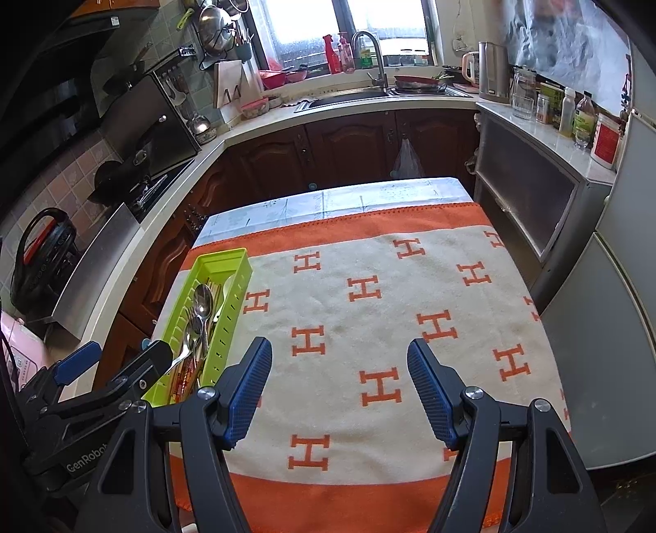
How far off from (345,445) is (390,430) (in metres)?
0.054

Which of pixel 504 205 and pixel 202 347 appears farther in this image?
pixel 504 205

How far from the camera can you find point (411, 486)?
0.196 m

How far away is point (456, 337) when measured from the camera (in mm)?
300

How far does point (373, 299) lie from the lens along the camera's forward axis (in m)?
0.364

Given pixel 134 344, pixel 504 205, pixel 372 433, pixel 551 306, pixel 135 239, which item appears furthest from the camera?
pixel 504 205

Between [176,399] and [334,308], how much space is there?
293mm

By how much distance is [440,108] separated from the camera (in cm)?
78.7

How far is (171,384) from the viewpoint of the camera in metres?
0.316

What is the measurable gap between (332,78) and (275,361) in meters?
1.490

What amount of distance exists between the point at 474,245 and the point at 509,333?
0.562 ft

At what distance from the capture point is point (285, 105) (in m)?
1.082

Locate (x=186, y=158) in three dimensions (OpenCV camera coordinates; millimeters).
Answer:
(-661, -533, 841)

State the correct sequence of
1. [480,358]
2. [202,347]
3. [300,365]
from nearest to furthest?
[480,358] → [300,365] → [202,347]

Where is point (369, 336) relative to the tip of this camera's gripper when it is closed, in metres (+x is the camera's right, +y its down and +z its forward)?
(0.039, 0.036, 0.199)

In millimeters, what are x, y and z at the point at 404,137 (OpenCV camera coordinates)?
(271, -604, 903)

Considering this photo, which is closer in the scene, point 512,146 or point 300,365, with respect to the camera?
point 300,365

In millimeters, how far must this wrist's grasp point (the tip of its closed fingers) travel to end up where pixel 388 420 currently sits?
183

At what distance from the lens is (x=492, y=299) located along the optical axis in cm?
32.0

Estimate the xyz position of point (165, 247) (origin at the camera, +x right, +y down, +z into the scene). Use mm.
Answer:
(-490, -97, 583)

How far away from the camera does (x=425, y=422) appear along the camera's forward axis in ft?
0.797

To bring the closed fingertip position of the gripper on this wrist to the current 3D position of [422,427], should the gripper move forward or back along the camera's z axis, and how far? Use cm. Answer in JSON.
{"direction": "forward", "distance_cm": 11.0}

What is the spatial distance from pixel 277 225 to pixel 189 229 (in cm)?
38.3

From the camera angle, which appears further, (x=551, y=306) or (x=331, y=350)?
(x=551, y=306)

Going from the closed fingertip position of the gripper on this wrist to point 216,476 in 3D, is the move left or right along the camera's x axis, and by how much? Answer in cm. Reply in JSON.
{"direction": "left", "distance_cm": 3.3}

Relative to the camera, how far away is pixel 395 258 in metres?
0.406

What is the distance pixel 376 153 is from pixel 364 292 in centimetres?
83.0
